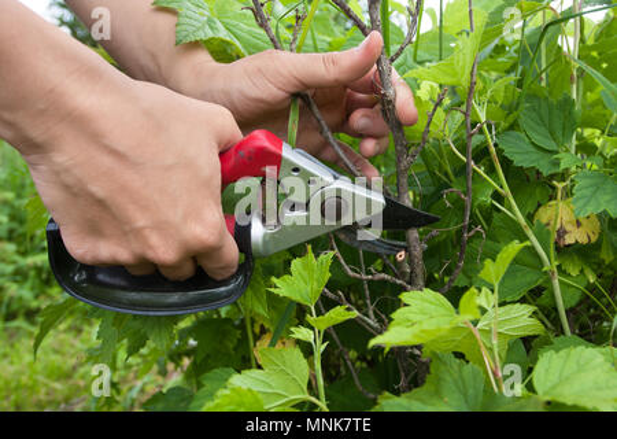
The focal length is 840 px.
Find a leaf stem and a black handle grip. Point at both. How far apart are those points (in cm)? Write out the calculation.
Leaf stem: at (527, 229), depth ~ 42.7 cm
Black handle grip: at (146, 288), depth ~ 48.7 cm
Offset across the image ~ 20.8 cm
Depth offset = 48.7 - 42.7 = 6.0 cm
Distance = sqrt(offset across the image**2 + depth offset**2) = sqrt(20.8**2 + 6.0**2) = 21.6 cm
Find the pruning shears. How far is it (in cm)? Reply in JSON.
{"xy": [250, 232], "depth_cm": 47.6}
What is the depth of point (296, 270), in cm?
39.8
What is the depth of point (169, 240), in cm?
45.9
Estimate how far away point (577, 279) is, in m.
0.444
